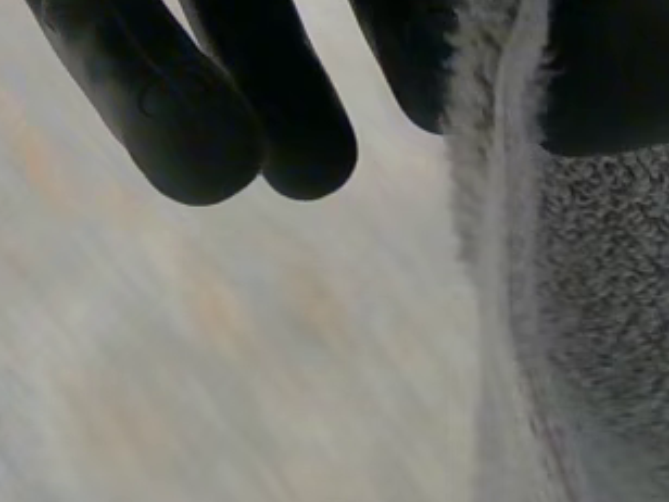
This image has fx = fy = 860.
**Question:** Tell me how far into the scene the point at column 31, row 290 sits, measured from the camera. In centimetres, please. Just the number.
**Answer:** 55.6

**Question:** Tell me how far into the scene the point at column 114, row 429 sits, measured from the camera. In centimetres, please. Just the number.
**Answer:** 53.6

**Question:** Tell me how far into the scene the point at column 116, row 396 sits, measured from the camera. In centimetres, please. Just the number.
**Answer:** 53.9

